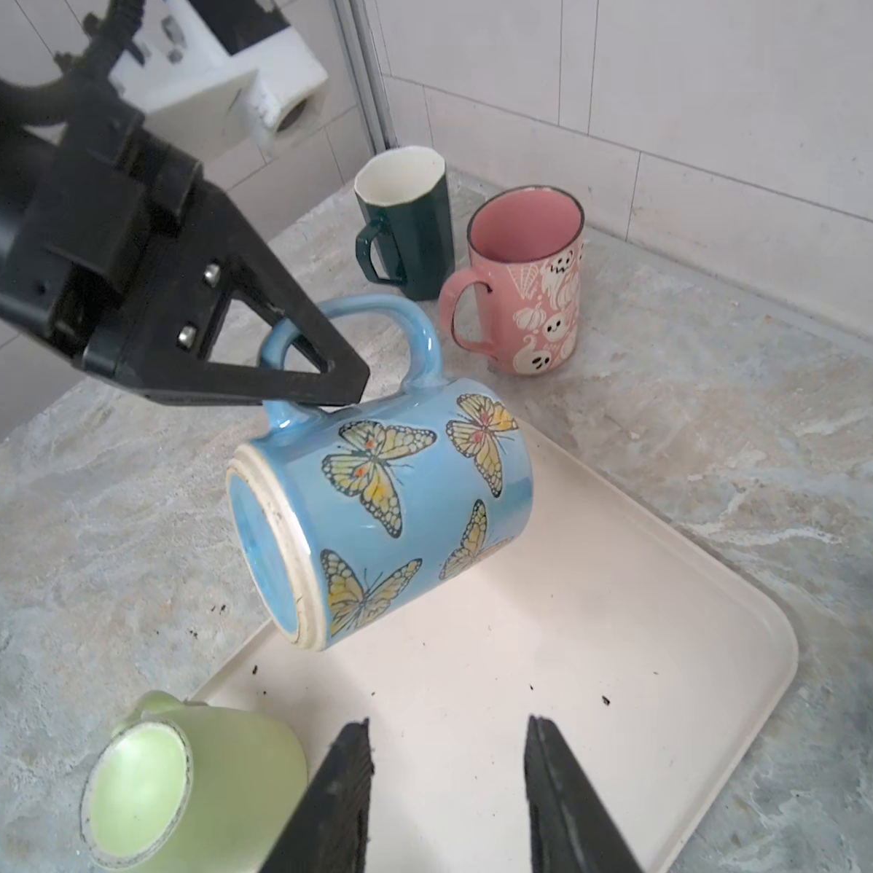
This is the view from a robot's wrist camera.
Query: Considering only up and down in the image, which one takes the gripper away from the light green mug?
Result: up
Query: From the gripper's fingertips, is the pale pink tray at (605, 631) at most 4.4 inches away in a straight line? Reply YES or NO.
Result: NO.
Query: Along the image's horizontal axis, which side of the light green mug do the jaws fall on?
Result: right
